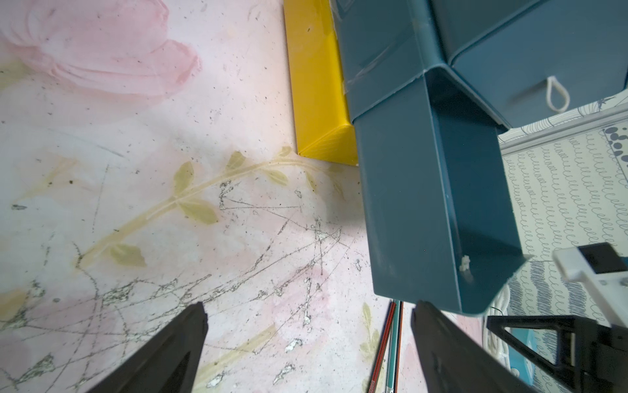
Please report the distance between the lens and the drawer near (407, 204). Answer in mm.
The drawer near (407, 204) sits about 145 millimetres away.
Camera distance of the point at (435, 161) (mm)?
132 millimetres from the camera.
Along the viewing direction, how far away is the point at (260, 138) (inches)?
Depth: 8.7 inches.
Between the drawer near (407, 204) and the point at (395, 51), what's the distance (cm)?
I'd say 9.7 centimetres.
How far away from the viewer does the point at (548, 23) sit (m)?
0.107 metres or so.
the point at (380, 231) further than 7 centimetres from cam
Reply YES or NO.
YES
